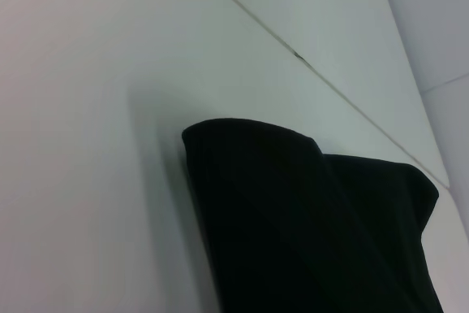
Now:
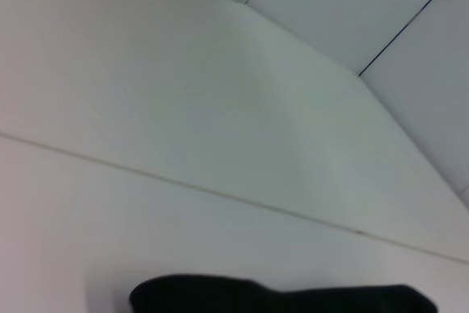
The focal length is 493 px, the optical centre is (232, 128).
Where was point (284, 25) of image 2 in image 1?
out of view
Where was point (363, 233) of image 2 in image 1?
[300, 60]
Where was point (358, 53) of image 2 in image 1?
out of view
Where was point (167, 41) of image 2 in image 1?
out of view
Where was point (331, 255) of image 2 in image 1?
[244, 54]
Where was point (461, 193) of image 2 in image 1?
[424, 92]
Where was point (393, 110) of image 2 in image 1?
out of view
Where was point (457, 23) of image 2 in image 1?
out of view
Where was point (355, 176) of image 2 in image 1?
[318, 6]
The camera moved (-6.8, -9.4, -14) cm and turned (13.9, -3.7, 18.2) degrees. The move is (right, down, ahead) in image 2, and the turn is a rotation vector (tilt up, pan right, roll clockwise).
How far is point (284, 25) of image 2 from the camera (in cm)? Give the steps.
Match in image 1: out of view, so can't triangulate
Estimated depth: about 104.6 cm
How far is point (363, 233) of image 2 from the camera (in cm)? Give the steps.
Match in image 1: (300, 60)
Lens distortion: small
Corrected for the turn = (300, 60) rotated by (-13.9, 3.7, -18.2) degrees = (326, 155)
Disparity in y = 155 - 233 = -78 px
Pixels from centre = 155 - 128 = 27 px
Depth = (focal length * move down - pixels from centre * move ahead) / disparity = (493 * (-9.4) - 27 * (-14)) / (-78) = (-4634.2 - (-378)) / (-78) = -4256.2 / (-78) = 54.6 cm
